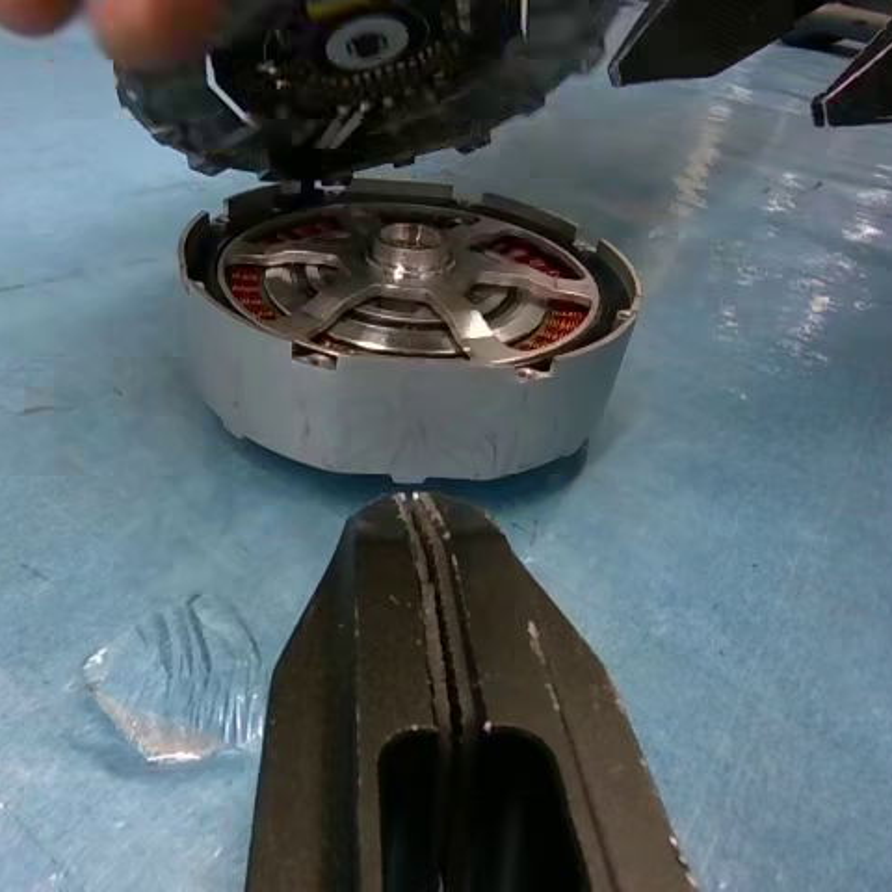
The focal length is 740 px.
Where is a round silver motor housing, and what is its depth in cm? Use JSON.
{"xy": [469, 417], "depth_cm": 12.6}
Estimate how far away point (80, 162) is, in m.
0.270
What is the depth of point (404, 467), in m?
0.132
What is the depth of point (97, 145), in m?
0.286
